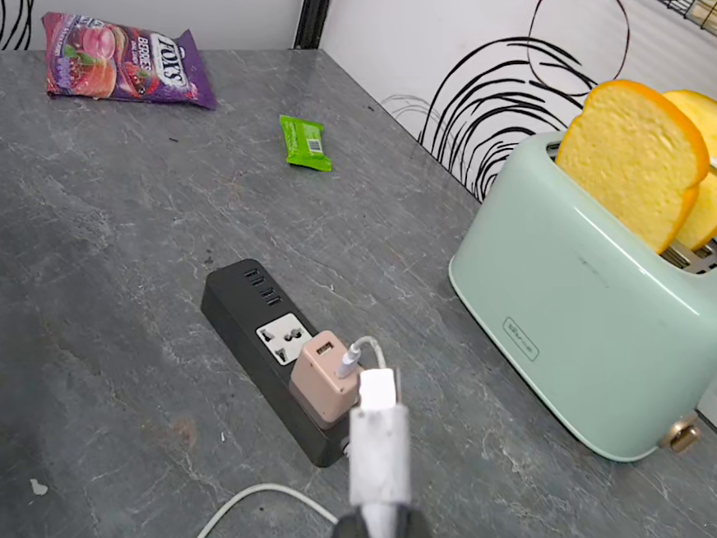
Operator: Does pixel <549, 322> appear closer to the camera than pixel <311, 23> in this picture? Return a boolean.
Robot: True
Operator: Work out how much farther pixel <300, 11> lies from the camera than pixel <673, 364> does.
Robot: About 490 mm.
Operator: Tell me the distance between the camera and pixel <409, 326>.
Robot: About 503 mm.
Operator: Report the depth value at pixel <314, 328>.
Robot: About 429 mm.
